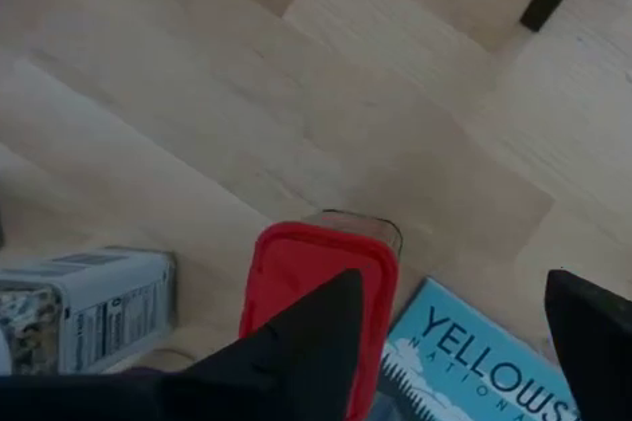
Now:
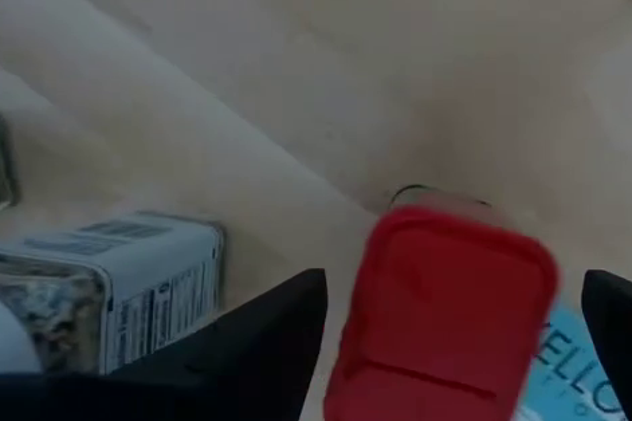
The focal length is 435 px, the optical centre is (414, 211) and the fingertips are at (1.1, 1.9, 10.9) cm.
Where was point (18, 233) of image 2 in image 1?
out of view
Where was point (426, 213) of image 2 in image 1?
[293, 227]
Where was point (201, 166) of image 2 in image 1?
[156, 207]
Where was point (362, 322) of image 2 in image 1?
[252, 307]
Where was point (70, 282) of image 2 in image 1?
[35, 295]
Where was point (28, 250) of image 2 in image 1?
[5, 274]
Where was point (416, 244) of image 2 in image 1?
[287, 250]
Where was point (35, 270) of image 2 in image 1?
[9, 287]
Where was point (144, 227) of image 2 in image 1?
[106, 256]
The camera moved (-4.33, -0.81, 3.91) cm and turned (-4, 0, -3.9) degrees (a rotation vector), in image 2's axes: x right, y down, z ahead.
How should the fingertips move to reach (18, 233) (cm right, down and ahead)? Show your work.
Match in image 1: out of view, so can't triangulate
Depth by eye ≈ 18.6 cm
Right of the camera ≈ -17.2 cm
Down from the camera ≈ 1.0 cm
From the fingertips = (right, down, depth) − fingertips = (-17.2, 1.0, 18.6) − (1.1, 1.9, 10.9) = (-18.3, -0.9, 7.7) cm
Would the fingertips close on that exact spot? no
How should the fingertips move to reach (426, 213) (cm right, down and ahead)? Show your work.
Match in image 1: (293, 227)
Lens distortion: small
Corrected for the turn = (293, 227) rotated by (4, 0, 3.9) degrees = (293, 188)
Parallax in x = 293 − 426 = -133 px
Pixels from centre = 293 − 414 = -121 px
Depth = (focal length × move right − pixels from centre × move ahead) ÷ parallax = (435 × (-4.33) − (-121) × 3.91) ÷ (-133) = (-1883.55 − (-473.11)) ÷ (-133) = -1410.44 ÷ (-133) = 10.6 cm
Right of the camera = (x − centre x) × depth ÷ focal length = (426 − 414) × 10.6 ÷ 435 = 0.3 cm
Down from the camera = (y − centre y) × depth ÷ focal length = (213 − 211) × 10.6 ÷ 435 = 0.0 cm
From the fingertips = (right, down, depth) − fingertips = (0.3, 0.0, 10.6) − (1.1, 1.9, 10.9) = (-0.8, -1.9, -0.3) cm
Would the fingertips close on that exact spot? maybe
